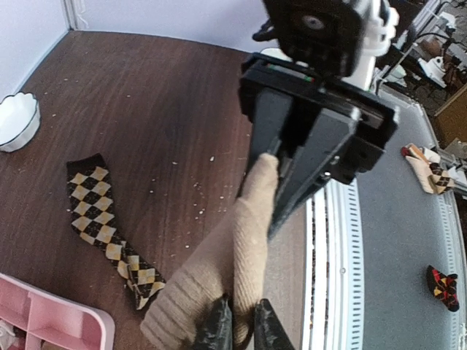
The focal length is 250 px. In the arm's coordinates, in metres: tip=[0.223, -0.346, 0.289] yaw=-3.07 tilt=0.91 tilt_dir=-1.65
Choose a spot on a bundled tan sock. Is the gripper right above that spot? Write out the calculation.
Bundled tan sock: pixel (228, 264)
Where the gripper would land: (242, 310)
Gap right in the picture ≈ -0.007 m
Gap up in the picture ≈ 0.019 m
Picture right, in the arm's axes = (cos(yaw), sin(yaw)) = (cos(-3.07), sin(-3.07)) = (-0.997, -0.072)
Picture up, in the arm's axes = (-sin(yaw), cos(yaw)) = (0.072, -0.997)
Move = gap right × picture right + gap up × picture up = -0.007 × (-0.997, -0.072) + 0.019 × (0.072, -0.997) = (0.008, -0.018) m
New position = tip + move = (0.223, -0.346) + (0.008, -0.018) = (0.231, -0.364) m
Distance to move = √(0.008² + (-0.018)²) = 0.01970 m
Lined up (within 0.02 m)? 0.01970 < 0.02, so yes
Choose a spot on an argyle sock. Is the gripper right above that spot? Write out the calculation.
Argyle sock: pixel (90, 186)
Where the gripper would land: (242, 310)
Gap right in the picture ≈ -0.209 m
Gap up in the picture ≈ 0.161 m
Picture right, in the arm's axes = (cos(yaw), sin(yaw)) = (cos(-3.07), sin(-3.07)) = (-0.997, -0.072)
Picture up, in the arm's axes = (-sin(yaw), cos(yaw)) = (0.072, -0.997)
Move = gap right × picture right + gap up × picture up = -0.209 × (-0.997, -0.072) + 0.161 × (0.072, -0.997) = (0.220, -0.145) m
New position = tip + move = (0.223, -0.346) + (0.220, -0.145) = (0.443, -0.491) m
Distance to move = √(0.220² + (-0.145)²) = 0.263 m
Lined up (within 0.02 m)? 0.263 ≥ 0.02, so no
